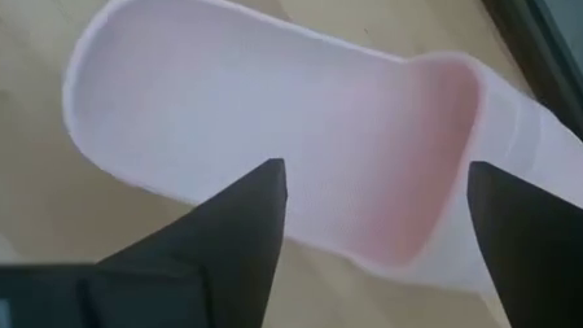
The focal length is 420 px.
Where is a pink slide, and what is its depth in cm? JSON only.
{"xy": [211, 90], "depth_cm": 16.7}
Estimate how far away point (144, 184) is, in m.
0.161
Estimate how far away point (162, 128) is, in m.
0.159
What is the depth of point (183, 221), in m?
0.071
